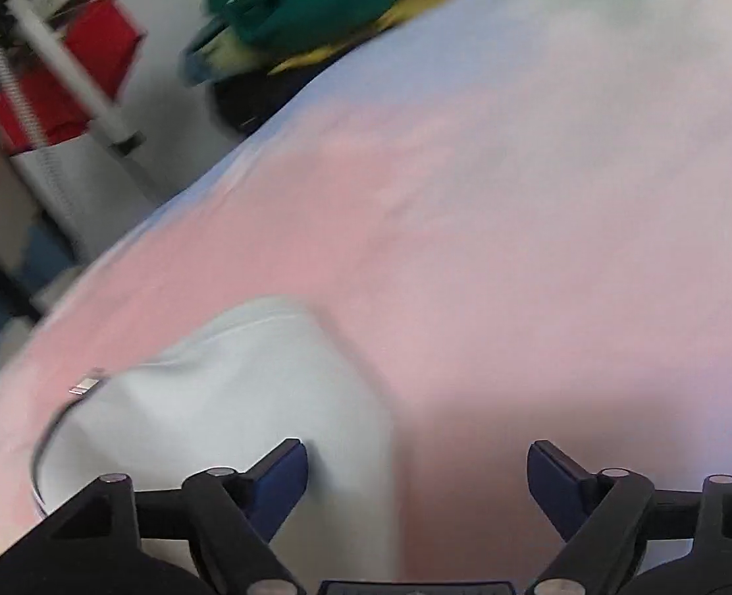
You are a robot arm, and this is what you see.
real distance the tripod near (63,62) to the spot at pixel (128,494): 932 millimeters.
the spot at pixel (370,178) vs the tripod near (63,62) nearer camera: The spot at pixel (370,178).
the spot at pixel (134,275) depth (from camera): 382 millimeters.
the spot at pixel (504,76) distance from viewpoint: 306 millimeters.
camera depth of the spot at pixel (128,494): 79 millimeters.
the spot at pixel (590,274) → the spot at pixel (504,76) length: 172 millimeters.
farther from camera (the spot at pixel (598,302) vs the spot at pixel (408,169)): The spot at pixel (408,169).
depth at the spot at pixel (590,274): 214 millimeters.
